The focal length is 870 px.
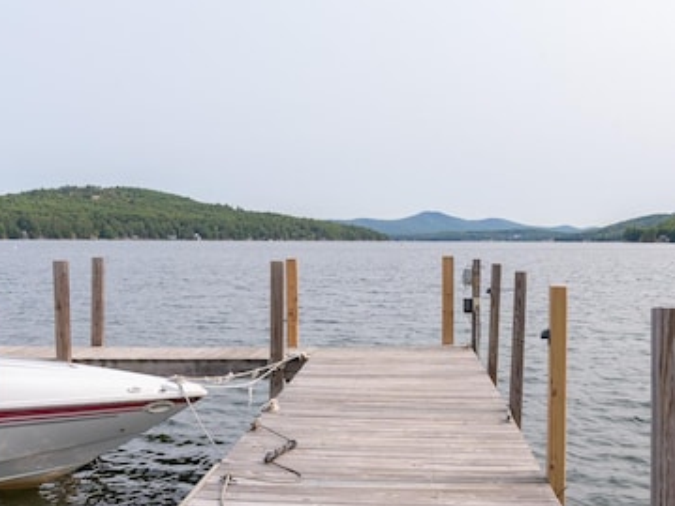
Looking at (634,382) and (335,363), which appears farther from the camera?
(634,382)

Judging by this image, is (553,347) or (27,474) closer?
(553,347)

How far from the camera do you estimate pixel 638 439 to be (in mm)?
11900

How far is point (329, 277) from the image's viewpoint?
57197mm

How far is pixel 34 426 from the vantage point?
8139 mm

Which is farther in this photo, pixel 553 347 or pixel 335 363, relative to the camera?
pixel 335 363

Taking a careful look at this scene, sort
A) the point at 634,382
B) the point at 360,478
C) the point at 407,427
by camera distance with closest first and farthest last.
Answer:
the point at 360,478 < the point at 407,427 < the point at 634,382

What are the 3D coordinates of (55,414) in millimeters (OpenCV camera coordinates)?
(-2572, 1488, 8142)

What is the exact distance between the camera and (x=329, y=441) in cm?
728

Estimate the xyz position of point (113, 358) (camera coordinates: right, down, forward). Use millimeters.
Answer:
(-3119, 1486, 12427)

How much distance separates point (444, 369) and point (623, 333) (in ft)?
50.3

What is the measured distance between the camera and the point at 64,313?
11.8 m

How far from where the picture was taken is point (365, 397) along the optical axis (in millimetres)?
9290

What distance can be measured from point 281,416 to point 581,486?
3735mm

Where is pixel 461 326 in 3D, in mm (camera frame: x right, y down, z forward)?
(3804, 2255, 26442)

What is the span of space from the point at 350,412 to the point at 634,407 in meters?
7.60

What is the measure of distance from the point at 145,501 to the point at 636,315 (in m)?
25.3

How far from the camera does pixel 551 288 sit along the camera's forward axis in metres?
7.11

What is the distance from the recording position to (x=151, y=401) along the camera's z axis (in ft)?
28.0

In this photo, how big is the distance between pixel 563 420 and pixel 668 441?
3560 mm

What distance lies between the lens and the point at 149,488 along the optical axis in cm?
989

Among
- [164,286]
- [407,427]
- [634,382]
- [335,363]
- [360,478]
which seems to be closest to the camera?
[360,478]

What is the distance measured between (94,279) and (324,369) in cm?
429
